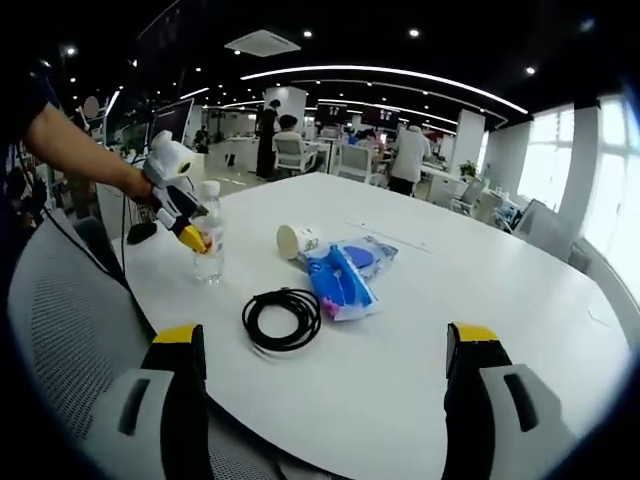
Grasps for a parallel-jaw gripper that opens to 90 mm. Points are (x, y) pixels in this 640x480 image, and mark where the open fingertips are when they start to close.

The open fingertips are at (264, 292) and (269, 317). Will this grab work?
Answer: Yes

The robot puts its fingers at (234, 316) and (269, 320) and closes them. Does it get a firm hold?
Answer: Yes

